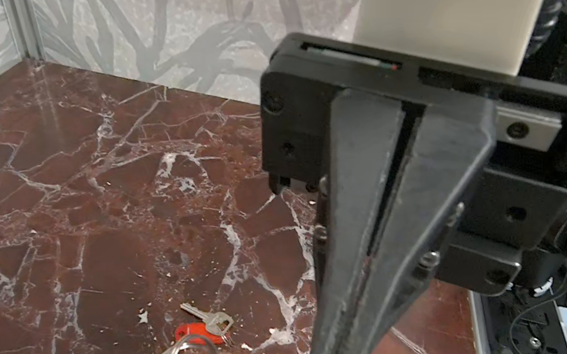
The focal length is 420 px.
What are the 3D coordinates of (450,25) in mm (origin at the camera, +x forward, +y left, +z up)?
(131, -47, 39)

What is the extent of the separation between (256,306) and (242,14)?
1.529ft

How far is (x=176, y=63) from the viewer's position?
30.03 inches

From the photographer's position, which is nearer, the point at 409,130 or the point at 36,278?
the point at 409,130

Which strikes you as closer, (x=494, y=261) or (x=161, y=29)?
(x=494, y=261)

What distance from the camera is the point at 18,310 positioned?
0.366 m

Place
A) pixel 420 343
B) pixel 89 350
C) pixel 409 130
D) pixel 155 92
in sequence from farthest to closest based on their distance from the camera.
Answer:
pixel 155 92
pixel 420 343
pixel 89 350
pixel 409 130

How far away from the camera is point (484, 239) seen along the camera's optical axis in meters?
0.155

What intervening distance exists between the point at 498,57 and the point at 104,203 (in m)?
0.449

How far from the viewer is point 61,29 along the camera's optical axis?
0.767m

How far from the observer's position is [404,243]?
10.8 centimetres

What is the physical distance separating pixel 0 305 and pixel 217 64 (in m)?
0.502

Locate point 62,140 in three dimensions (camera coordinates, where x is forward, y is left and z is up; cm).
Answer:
(56.8, 30.1, 4.4)

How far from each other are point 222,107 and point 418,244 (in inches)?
23.57

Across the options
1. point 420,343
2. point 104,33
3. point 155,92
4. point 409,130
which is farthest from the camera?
point 104,33

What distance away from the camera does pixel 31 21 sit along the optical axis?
75.6cm

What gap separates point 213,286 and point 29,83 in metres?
0.482

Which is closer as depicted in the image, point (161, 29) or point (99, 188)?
point (99, 188)

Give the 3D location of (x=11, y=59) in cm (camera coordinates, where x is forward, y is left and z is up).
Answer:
(74.4, 47.8, 18.8)

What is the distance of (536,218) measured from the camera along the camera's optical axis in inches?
5.69

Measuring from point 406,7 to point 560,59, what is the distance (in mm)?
118

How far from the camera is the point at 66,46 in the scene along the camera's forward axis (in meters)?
0.783

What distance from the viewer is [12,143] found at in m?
0.549
